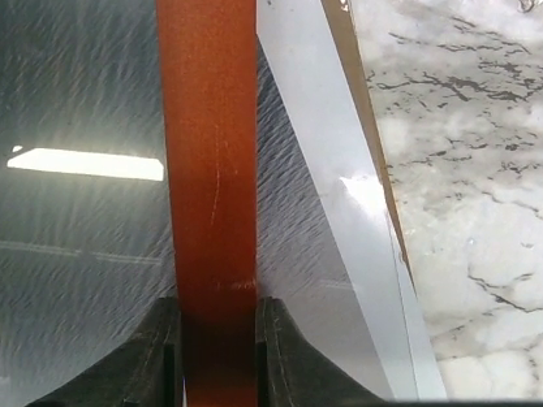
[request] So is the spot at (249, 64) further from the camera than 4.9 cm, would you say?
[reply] yes
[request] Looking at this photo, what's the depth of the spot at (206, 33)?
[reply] 11.3 cm
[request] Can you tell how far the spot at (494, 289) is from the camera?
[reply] 16.1 cm
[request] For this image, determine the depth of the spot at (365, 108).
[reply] 13.9 cm
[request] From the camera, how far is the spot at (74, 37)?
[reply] 12.6 cm
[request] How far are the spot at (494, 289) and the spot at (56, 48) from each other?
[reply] 14.3 cm
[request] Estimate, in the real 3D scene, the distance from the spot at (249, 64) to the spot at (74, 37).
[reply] 4.6 cm
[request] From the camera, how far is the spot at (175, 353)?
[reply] 10.9 cm
